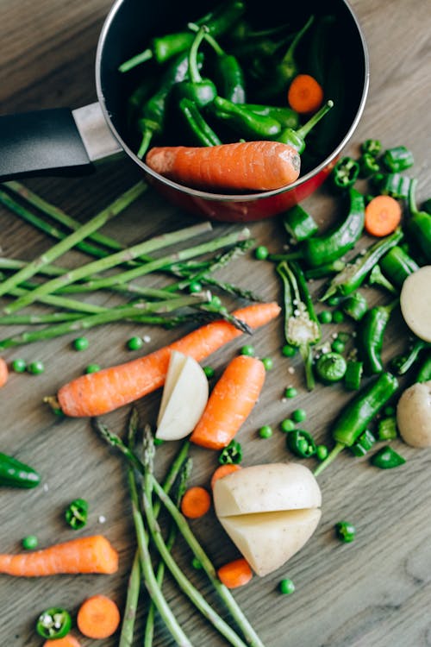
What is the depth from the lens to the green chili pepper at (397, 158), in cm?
79.3
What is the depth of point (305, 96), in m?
0.752
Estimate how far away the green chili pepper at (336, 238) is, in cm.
78.5
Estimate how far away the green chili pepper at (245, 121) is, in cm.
73.2
